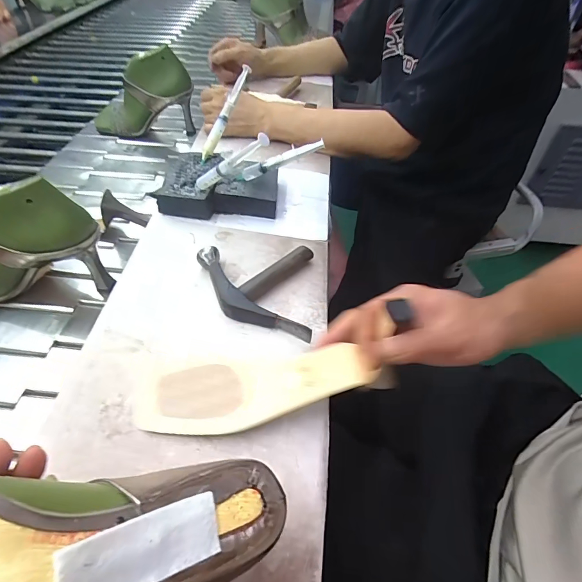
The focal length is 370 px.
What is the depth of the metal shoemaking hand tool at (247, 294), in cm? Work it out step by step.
Edges: (196, 256), (313, 256)
True span parallel to the image plane ≈ 13.5 cm
Span in the image = 313 − 196 = 117 px
Distance from the camera = focal length × true span / span in the image = 370 × 13.5 / 117 = 42.7 cm
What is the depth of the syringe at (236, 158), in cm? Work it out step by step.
Edges: (196, 189), (267, 137)
True span parallel to the image plane ≈ 11.1 cm
Span in the image = √((267 − 196)² + (189 − 137)²) = 88 px
Distance from the camera = focal length × true span / span in the image = 370 × 11.1 / 88 = 46.7 cm
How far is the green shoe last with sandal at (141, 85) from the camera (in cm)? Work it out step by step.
Edges: (94, 124), (193, 124)
True span parallel to the image plane ≈ 20.4 cm
Span in the image = 193 − 94 = 99 px
Distance from the camera = focal length × true span / span in the image = 370 × 20.4 / 99 = 76.2 cm
